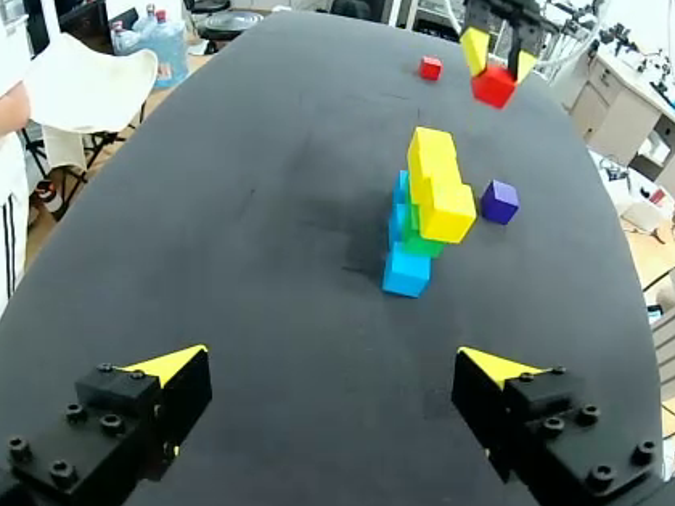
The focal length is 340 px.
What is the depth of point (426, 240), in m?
0.24
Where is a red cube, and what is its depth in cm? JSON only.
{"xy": [495, 85], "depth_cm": 24.9}
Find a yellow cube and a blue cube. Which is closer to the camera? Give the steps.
Yellow cube: pixel (449, 209), depth ≈ 21.1 cm
Blue cube: pixel (405, 277), depth ≈ 24.9 cm
Depths: 21.1 < 24.9
Closer: yellow cube
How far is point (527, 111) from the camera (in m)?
0.53
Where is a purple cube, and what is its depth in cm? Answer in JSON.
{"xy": [499, 204], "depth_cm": 31.8}
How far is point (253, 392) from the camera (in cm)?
20.9
